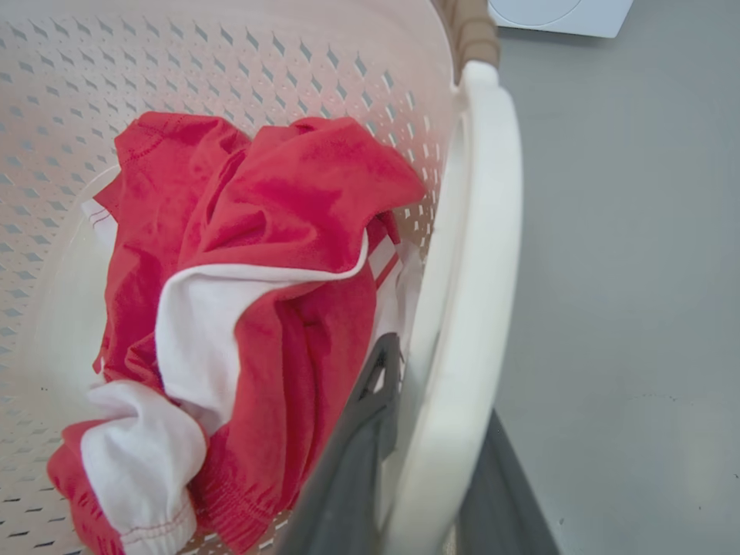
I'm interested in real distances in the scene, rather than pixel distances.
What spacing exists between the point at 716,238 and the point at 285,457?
0.841ft

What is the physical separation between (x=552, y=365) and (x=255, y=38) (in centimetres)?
21.9

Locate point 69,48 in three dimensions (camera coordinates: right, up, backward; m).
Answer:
(-0.137, 0.105, -0.190)

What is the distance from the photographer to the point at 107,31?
0.186 metres

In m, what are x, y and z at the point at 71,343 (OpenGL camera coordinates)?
(-0.158, -0.035, -0.212)

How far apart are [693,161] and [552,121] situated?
0.090m

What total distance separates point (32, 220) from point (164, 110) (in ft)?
0.297

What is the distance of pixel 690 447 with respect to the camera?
0.569ft

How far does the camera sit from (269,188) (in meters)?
0.145

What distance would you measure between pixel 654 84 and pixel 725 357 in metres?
0.177

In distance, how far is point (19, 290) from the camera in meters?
0.210

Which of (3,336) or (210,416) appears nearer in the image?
(210,416)

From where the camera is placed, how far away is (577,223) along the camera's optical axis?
0.225 metres

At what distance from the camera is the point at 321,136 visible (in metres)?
0.149

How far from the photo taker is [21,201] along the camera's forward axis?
21.0 cm

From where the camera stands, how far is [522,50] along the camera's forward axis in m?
0.262

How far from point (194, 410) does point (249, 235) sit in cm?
6.8

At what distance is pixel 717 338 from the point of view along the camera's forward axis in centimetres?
18.5

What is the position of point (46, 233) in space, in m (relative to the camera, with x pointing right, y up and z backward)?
(-0.172, 0.023, -0.219)

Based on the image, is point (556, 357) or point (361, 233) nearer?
point (361, 233)

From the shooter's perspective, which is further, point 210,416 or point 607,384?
point 607,384
